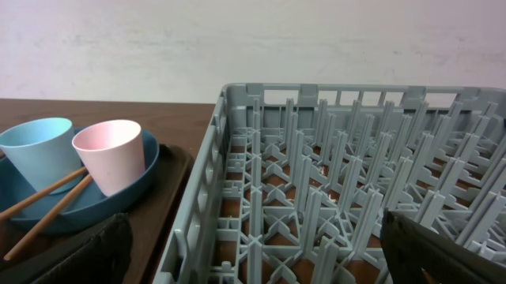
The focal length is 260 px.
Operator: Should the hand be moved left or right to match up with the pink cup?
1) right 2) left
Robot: 2
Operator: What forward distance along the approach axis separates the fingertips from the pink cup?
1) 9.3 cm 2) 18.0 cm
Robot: 2
